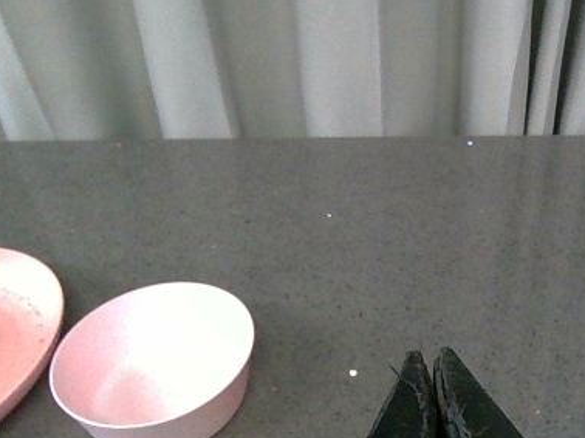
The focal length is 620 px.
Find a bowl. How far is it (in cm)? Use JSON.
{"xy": [152, 372], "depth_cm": 41.4}
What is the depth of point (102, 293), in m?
0.491
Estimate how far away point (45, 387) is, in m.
0.407
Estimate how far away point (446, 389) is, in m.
0.088
